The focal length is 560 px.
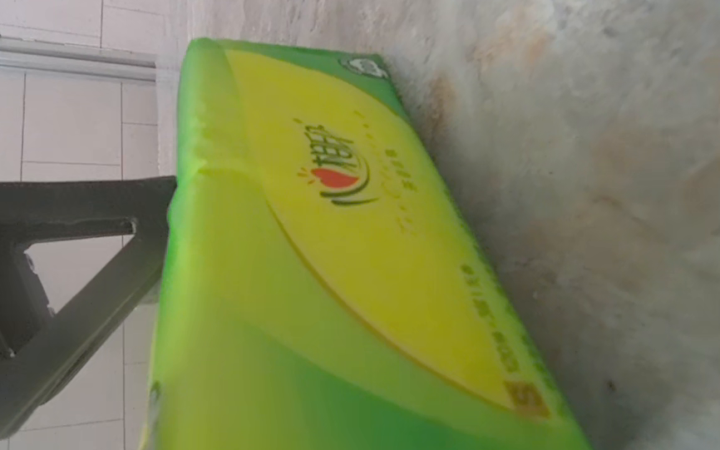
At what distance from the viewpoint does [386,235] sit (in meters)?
0.110

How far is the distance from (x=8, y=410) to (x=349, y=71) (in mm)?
128

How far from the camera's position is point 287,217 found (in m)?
0.104

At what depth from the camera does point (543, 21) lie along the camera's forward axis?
11.7cm

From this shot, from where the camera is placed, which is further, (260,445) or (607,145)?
(607,145)

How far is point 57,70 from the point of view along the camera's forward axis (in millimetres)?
758

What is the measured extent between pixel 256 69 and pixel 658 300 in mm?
103

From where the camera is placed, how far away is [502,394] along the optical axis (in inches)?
3.51

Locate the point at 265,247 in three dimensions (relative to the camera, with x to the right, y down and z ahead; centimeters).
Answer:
(-1.7, 0.4, 9.6)

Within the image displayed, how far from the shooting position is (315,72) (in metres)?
0.154

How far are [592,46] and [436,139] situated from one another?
52mm

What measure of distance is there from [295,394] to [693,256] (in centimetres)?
6.3

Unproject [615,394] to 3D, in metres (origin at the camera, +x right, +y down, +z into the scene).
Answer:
(0.044, 0.028, 0.102)

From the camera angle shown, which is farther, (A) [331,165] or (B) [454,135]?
(B) [454,135]

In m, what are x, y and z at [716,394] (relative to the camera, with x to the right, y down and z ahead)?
(0.052, 0.023, 0.086)

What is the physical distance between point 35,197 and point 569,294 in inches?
5.62

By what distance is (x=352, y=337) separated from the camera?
88mm

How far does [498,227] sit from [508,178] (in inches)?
0.42

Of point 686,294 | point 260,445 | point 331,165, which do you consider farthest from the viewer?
point 331,165

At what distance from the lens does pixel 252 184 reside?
10.8 cm

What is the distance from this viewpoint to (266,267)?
9.3 centimetres

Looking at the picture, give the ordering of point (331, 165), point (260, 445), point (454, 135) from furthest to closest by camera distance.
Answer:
1. point (454, 135)
2. point (331, 165)
3. point (260, 445)
